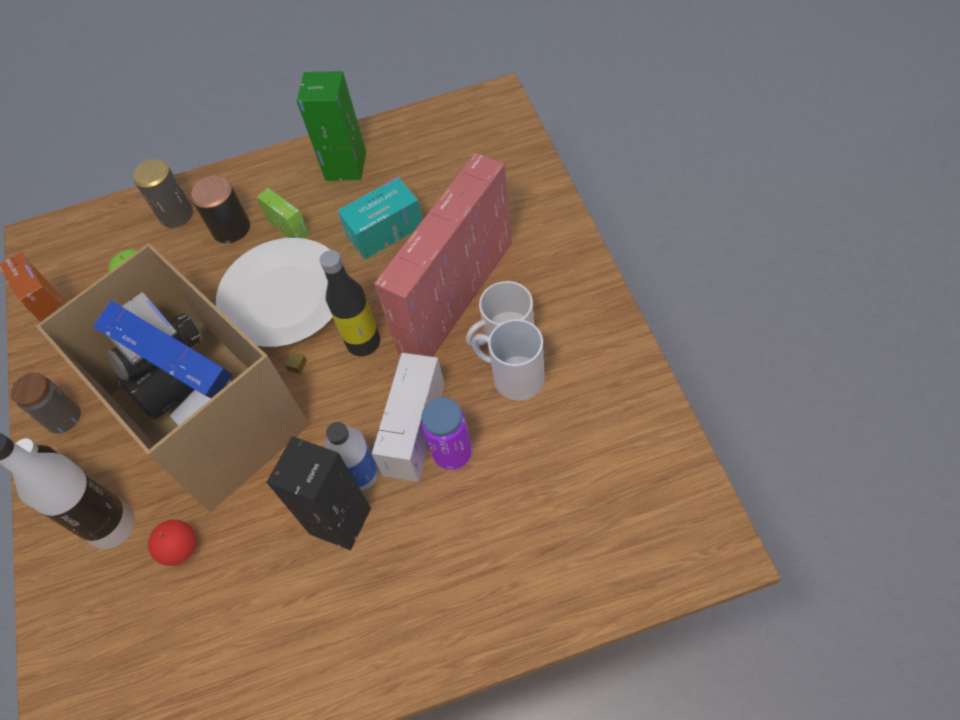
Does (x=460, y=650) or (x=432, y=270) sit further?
(x=432, y=270)

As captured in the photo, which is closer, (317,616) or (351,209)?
(317,616)

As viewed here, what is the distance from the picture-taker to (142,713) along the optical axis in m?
1.127

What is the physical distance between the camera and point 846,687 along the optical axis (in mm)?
1665

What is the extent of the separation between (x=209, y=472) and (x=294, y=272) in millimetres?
429

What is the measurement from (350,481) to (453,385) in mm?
276

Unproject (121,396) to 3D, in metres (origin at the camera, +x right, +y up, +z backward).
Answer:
(-0.600, -0.061, -1.383)

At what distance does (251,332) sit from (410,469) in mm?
404

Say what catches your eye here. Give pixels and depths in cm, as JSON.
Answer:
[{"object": "can", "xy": [220, 209], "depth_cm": 145.3}, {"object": "mug", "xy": [514, 349], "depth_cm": 133.3}]

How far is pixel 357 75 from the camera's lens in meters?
2.711

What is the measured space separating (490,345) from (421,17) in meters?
1.970

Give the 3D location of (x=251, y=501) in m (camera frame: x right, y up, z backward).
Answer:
(-0.351, -0.217, -1.270)

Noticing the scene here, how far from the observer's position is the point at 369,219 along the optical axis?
143.8cm

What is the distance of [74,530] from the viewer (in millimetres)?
1177

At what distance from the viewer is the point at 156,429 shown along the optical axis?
1345 mm

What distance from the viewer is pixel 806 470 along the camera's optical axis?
1.900 m

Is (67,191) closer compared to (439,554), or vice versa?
(439,554)

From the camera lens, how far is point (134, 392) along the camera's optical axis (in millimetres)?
1286
